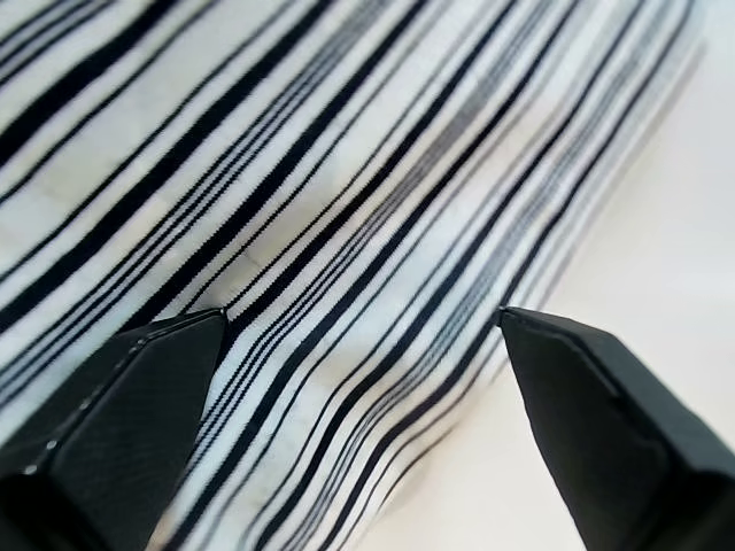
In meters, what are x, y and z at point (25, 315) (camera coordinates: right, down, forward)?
(-0.075, 0.004, 0.077)

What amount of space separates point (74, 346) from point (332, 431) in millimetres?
76

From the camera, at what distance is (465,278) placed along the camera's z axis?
13.2 cm

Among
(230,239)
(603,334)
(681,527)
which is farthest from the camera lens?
(230,239)

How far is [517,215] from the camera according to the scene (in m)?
0.14

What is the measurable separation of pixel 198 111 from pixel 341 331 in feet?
0.23

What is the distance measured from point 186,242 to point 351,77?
64 millimetres

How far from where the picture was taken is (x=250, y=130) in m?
0.09

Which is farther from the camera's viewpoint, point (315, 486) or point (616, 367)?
point (315, 486)

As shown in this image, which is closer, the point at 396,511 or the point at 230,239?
the point at 230,239

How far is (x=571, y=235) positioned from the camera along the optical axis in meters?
0.15

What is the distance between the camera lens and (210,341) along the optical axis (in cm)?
8.6

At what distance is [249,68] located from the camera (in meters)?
0.09

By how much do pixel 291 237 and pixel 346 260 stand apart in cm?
1.9

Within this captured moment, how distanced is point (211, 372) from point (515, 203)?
0.12 metres

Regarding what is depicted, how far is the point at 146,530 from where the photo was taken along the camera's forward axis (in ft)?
0.22

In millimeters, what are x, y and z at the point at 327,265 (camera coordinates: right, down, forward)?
(-12, -9, 107)

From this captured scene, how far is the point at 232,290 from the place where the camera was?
97mm

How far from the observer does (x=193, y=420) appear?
8.1cm

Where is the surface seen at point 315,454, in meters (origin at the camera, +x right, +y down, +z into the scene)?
(-0.017, 0.053, 0.117)

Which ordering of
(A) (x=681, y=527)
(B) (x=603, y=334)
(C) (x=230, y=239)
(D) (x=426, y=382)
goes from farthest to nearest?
(D) (x=426, y=382) > (C) (x=230, y=239) > (B) (x=603, y=334) > (A) (x=681, y=527)

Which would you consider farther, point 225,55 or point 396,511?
point 396,511

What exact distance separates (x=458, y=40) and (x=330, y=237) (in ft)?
0.25
